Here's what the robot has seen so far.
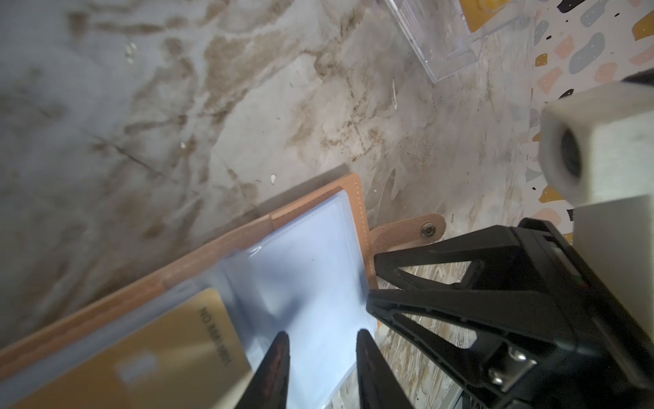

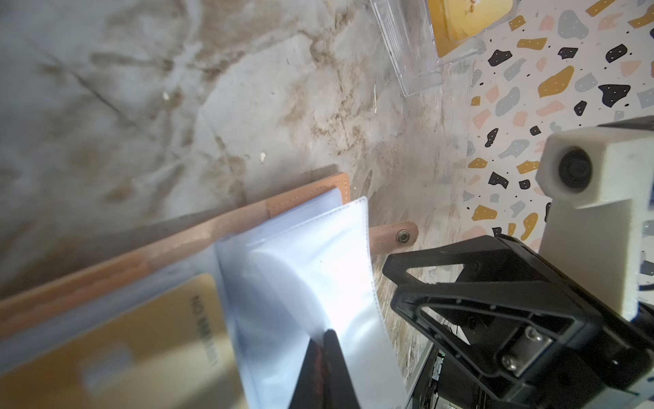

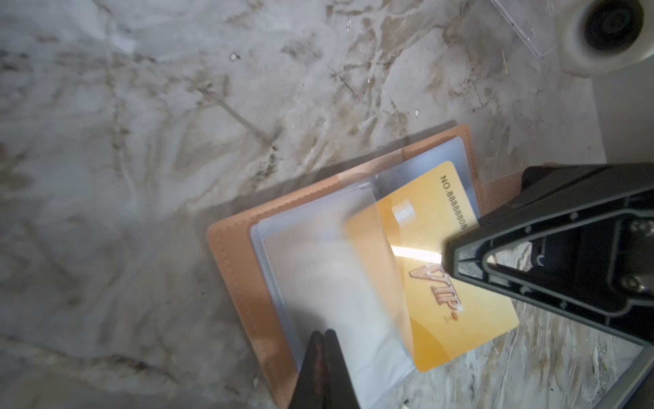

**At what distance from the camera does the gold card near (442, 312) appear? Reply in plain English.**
Somewhere near 11.0 centimetres.

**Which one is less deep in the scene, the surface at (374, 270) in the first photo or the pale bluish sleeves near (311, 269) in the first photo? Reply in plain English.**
That would be the pale bluish sleeves near (311, 269) in the first photo.

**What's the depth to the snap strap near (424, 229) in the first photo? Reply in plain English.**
About 15.2 centimetres from the camera.

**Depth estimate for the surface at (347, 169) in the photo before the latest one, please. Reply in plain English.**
Somewhere near 14.5 centimetres.

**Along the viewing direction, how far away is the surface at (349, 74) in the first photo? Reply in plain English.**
It's 13.0 centimetres away.

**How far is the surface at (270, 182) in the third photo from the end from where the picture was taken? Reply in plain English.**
Around 10.3 centimetres.

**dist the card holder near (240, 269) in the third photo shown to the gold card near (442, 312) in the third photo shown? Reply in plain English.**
It's about 9.5 centimetres.

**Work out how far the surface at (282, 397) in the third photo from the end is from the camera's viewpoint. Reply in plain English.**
Close to 7.9 centimetres.

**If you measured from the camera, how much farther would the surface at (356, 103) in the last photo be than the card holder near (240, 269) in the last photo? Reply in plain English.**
The surface at (356, 103) in the last photo sits 2.7 centimetres further back.

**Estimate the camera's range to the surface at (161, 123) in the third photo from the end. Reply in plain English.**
The depth is 7.7 centimetres.

